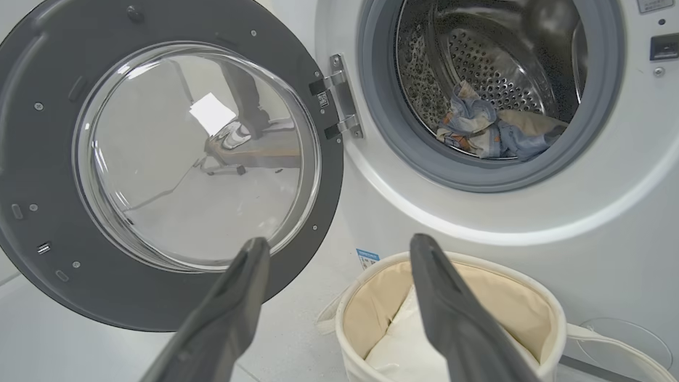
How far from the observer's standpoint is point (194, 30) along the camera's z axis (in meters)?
0.436

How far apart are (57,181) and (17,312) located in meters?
1.514

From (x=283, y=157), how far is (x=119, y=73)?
231mm

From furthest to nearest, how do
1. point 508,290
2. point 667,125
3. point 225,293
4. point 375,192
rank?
1. point 375,192
2. point 508,290
3. point 667,125
4. point 225,293

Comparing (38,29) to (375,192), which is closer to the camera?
(38,29)

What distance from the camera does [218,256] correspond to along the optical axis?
507 millimetres

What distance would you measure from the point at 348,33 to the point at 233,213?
12.54 inches

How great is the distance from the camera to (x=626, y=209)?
1.267 ft

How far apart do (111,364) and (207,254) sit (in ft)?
2.311

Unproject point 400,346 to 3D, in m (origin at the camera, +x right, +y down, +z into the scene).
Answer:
(0.102, 0.264, 0.598)

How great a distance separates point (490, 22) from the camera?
71.4 centimetres

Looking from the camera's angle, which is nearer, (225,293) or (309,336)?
(225,293)

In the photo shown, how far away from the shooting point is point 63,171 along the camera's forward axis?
37.8 centimetres

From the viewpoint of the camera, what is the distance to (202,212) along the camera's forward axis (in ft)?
1.613

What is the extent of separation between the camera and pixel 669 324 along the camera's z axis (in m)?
0.413

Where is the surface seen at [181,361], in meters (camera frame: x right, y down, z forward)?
(-0.029, 0.031, 0.064)

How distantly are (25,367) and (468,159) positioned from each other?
1.368 m

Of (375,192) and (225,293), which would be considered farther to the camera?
(375,192)

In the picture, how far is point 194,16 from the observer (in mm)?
434

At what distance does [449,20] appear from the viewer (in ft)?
2.509

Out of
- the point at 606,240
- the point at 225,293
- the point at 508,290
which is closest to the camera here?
the point at 225,293

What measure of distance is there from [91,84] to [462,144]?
531mm

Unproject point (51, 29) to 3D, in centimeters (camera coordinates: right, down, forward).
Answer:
(-29.6, -16.7, 35.8)
